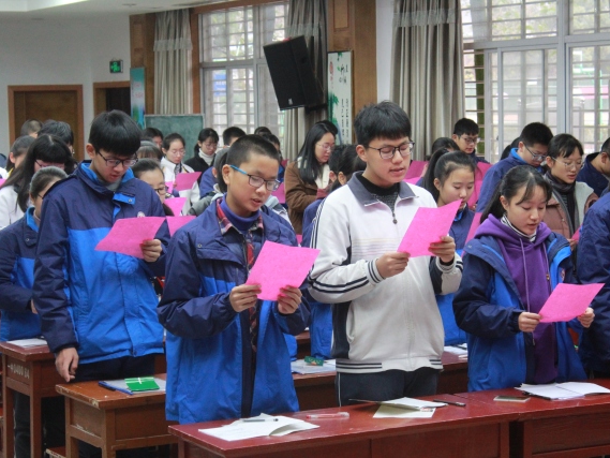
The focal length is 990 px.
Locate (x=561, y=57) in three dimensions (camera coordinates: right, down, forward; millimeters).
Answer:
(2172, -1454, 8395)

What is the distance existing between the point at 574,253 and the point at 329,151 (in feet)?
6.87

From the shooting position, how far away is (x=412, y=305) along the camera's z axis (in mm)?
2798

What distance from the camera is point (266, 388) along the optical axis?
2.75 meters

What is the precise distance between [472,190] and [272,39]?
7708 mm

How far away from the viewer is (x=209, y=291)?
270 cm

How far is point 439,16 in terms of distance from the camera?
890 cm

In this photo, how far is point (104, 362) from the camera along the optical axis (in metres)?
3.30

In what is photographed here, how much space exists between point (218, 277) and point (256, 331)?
190 mm

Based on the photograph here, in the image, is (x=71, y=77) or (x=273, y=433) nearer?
(x=273, y=433)

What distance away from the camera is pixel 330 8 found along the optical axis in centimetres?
965

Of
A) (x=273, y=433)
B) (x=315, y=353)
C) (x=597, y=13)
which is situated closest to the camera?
(x=273, y=433)

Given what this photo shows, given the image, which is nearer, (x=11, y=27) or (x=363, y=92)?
(x=363, y=92)

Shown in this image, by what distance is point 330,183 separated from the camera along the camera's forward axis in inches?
196

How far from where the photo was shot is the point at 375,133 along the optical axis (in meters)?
2.80

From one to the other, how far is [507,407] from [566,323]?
1.74 feet

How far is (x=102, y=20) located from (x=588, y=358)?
11.3m

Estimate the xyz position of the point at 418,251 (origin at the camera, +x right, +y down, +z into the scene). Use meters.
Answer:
(0.30, 0.06, 2.63)

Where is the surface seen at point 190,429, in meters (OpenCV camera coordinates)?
(-0.30, 0.52, 2.57)

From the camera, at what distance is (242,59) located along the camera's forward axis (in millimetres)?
11861

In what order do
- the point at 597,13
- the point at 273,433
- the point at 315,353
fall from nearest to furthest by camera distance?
the point at 273,433, the point at 315,353, the point at 597,13

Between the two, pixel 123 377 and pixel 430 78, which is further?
pixel 430 78

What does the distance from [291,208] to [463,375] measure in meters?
2.43
